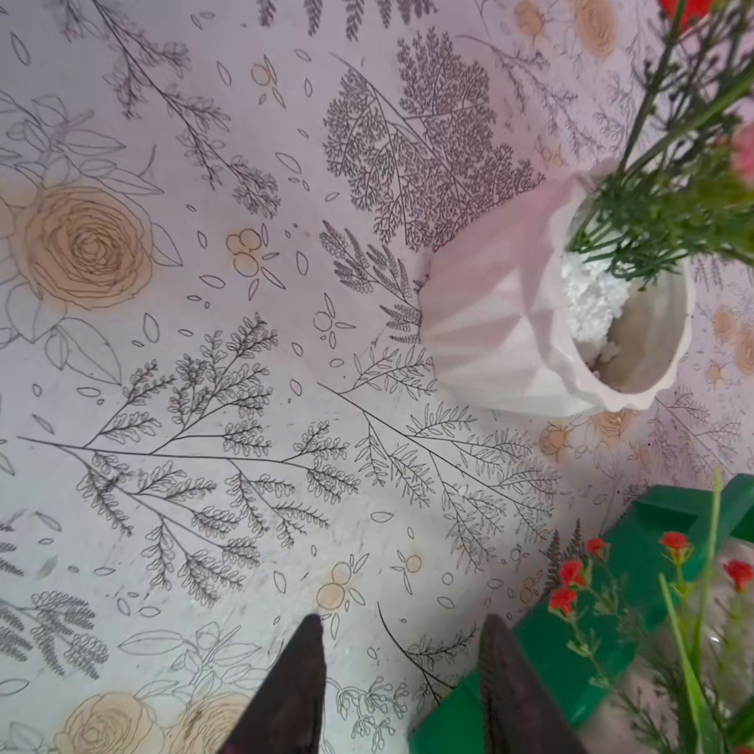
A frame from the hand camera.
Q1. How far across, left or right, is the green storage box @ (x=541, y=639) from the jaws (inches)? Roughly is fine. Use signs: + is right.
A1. 3

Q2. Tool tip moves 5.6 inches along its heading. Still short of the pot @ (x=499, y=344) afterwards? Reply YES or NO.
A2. NO

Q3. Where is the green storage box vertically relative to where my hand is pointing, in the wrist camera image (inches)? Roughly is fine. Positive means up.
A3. -4

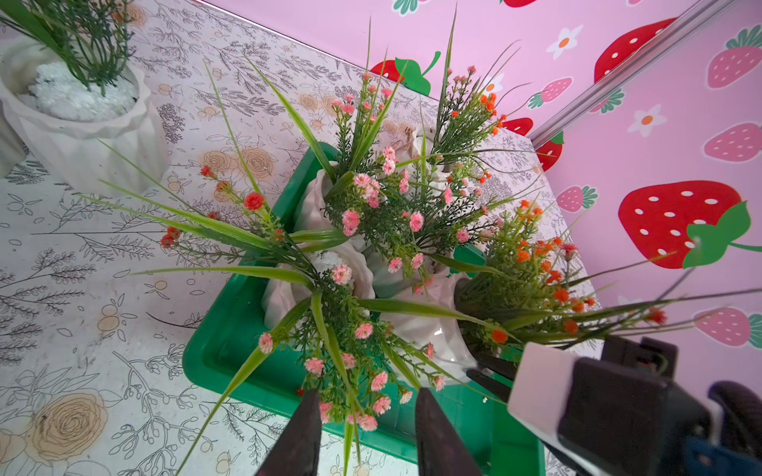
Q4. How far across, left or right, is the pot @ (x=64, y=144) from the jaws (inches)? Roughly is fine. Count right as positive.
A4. -8

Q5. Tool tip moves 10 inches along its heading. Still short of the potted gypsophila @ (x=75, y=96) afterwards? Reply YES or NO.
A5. NO

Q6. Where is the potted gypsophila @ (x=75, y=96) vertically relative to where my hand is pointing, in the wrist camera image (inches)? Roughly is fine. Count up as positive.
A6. 4

